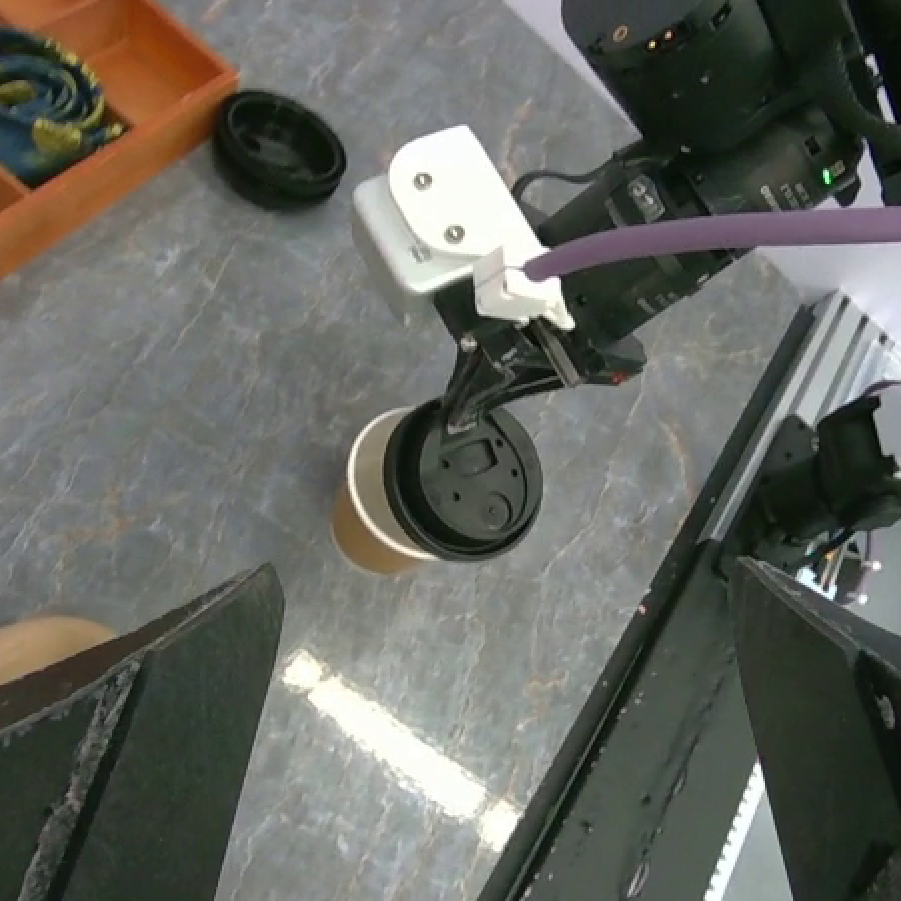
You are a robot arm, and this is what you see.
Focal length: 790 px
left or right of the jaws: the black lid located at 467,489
Left
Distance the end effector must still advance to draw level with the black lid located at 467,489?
Approximately 6.7 in
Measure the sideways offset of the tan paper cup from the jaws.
3.1 in to the left
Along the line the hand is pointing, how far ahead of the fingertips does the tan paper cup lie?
Approximately 7.0 in
